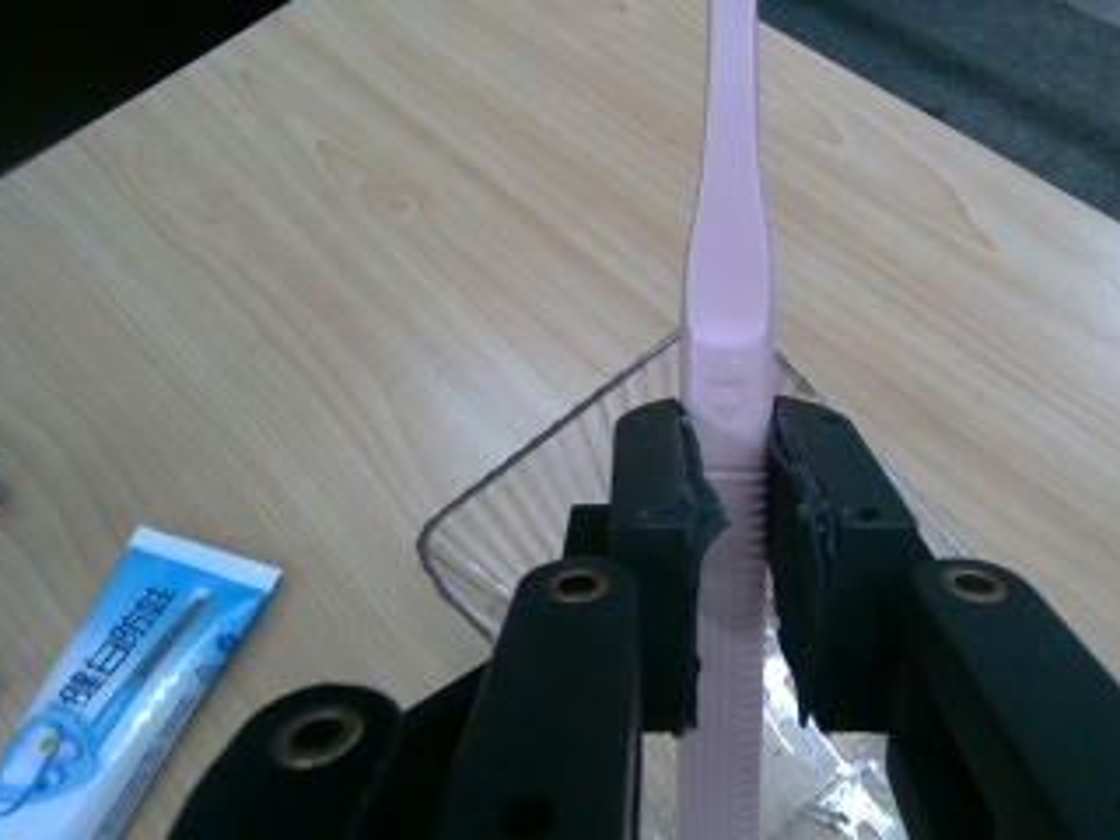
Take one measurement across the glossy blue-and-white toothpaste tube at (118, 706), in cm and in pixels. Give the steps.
Physical span ≈ 4.6 cm
Endpoints: (52, 666), (172, 739)
Span in the image = √((172 − 52)² + (739 − 666)²) = 140 px
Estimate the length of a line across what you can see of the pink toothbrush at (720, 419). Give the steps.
Physical span ≈ 1.0 cm
Endpoints: (690, 419), (767, 420)
Span in the image = √((767 − 690)² + (420 − 419)²) = 77 px
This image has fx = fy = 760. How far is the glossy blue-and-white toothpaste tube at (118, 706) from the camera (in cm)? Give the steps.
Depth = focal length × physical span / span in the image = 760 × 4.6 / 140 = 25.0 cm
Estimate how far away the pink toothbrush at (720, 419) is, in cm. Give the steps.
Depth = focal length × physical span / span in the image = 760 × 1.0 / 77 = 9.9 cm
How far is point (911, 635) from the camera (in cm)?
7.1
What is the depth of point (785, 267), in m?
0.322
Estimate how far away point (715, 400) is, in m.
0.101
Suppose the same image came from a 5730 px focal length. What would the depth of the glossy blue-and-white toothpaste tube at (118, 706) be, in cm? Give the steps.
Depth = focal length × physical span / span in the image = 5730 × 4.6 / 140 = 188.3 cm
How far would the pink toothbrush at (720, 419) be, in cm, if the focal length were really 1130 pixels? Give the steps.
Depth = focal length × physical span / span in the image = 1130 × 1.0 / 77 = 14.7 cm
